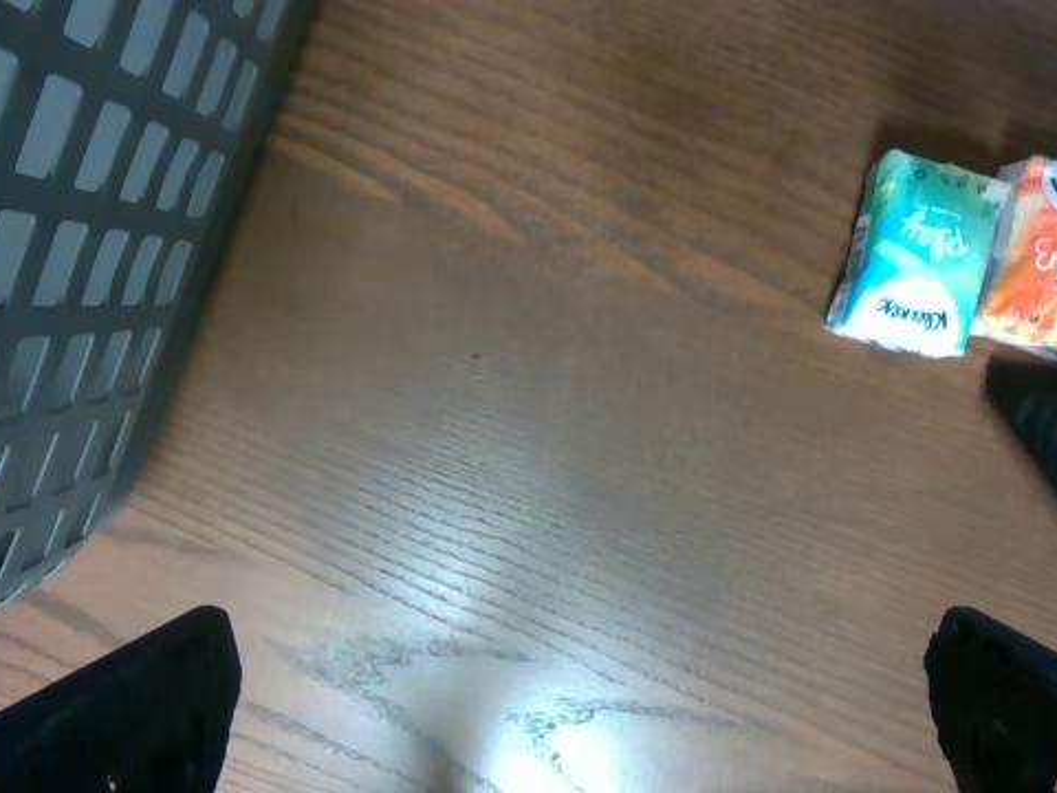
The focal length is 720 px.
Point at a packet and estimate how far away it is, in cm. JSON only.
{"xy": [925, 230], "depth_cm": 28.1}
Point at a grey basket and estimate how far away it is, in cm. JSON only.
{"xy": [69, 117], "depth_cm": 18.2}
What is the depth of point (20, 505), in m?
0.23
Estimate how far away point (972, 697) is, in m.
0.09
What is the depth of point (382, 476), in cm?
33.2
